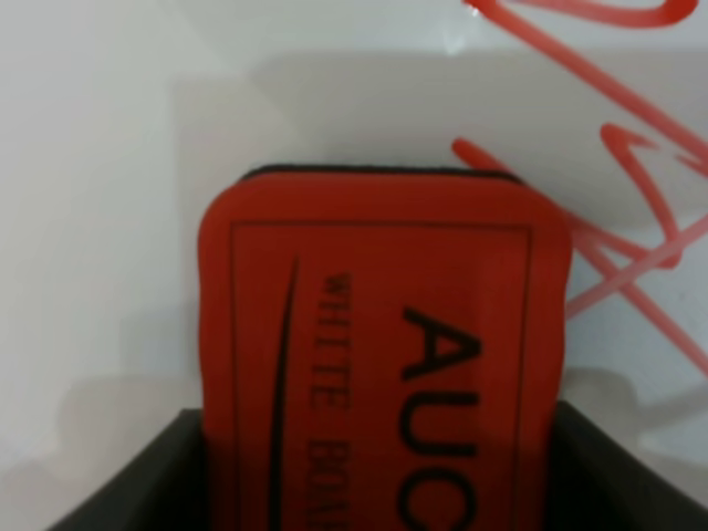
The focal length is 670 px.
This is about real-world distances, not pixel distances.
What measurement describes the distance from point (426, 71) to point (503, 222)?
0.030 metres

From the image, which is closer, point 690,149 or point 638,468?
point 638,468

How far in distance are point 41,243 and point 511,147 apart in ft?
0.280

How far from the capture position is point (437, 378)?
0.339 ft

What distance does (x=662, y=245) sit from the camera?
121mm

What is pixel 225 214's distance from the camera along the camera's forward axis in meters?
0.100

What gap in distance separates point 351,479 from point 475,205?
0.047 m

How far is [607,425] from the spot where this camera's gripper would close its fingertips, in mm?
46

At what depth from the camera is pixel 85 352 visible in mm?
128

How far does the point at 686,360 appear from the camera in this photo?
12.7 centimetres

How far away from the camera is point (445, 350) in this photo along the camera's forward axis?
4.04 inches

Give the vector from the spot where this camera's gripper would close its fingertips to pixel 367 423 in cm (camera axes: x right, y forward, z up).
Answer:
(-0.1, -1.6, 0.6)

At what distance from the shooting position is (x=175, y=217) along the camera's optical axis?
0.121 meters

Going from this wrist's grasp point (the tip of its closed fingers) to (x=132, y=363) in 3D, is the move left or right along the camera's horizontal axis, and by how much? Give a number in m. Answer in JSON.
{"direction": "left", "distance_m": 0.045}

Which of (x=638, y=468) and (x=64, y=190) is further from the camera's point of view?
(x=64, y=190)

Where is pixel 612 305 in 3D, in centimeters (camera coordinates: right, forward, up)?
(4.7, 12.4, -0.7)

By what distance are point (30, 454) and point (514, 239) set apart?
0.103 m

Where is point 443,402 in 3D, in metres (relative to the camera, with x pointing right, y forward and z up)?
(0.013, 0.104, -0.021)

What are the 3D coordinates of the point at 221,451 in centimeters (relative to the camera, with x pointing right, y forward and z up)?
(-2.1, 10.6, -2.9)

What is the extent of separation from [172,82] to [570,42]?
0.067 meters

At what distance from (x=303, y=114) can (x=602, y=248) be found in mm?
58

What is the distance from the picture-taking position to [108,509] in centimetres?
8.8

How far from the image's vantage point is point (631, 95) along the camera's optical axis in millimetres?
114
